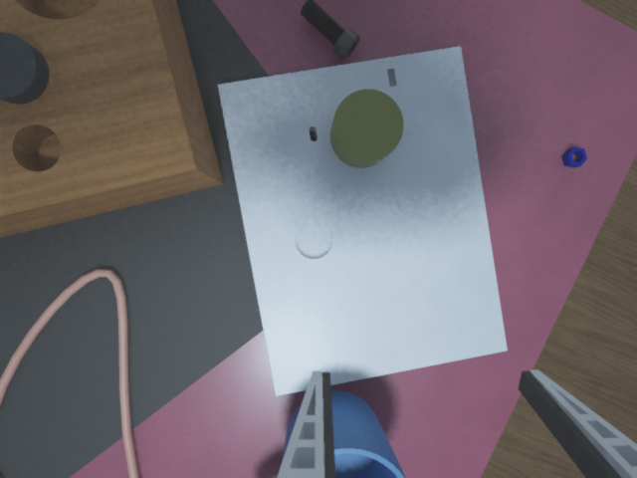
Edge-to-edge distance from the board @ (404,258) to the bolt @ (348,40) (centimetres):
0.5 cm
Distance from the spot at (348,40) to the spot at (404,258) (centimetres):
14.8 cm
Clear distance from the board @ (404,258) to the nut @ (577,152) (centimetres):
6.8 cm
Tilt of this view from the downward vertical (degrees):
3 degrees
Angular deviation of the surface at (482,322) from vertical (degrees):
90 degrees
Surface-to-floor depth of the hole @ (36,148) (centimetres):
1.7 cm
